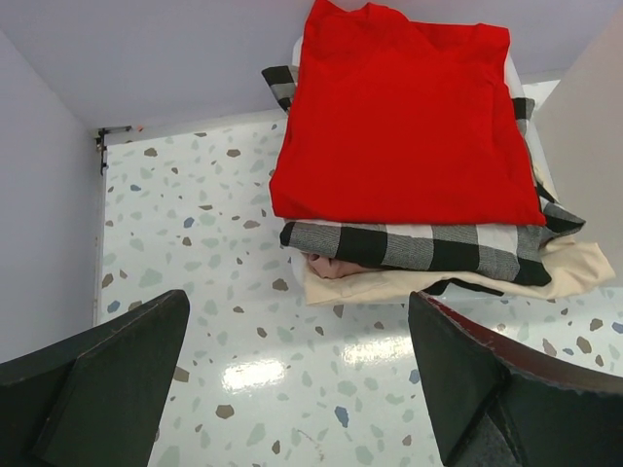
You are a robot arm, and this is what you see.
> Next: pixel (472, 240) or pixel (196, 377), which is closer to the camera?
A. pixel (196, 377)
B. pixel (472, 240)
B
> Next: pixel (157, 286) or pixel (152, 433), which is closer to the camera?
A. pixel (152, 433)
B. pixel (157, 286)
A
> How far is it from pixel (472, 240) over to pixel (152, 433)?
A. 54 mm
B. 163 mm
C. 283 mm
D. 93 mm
C
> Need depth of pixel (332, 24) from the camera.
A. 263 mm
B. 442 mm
B
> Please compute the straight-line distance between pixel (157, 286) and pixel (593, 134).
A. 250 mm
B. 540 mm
B
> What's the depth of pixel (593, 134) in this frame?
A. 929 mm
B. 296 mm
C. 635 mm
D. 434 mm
D
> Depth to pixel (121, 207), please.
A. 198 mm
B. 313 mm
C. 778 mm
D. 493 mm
D
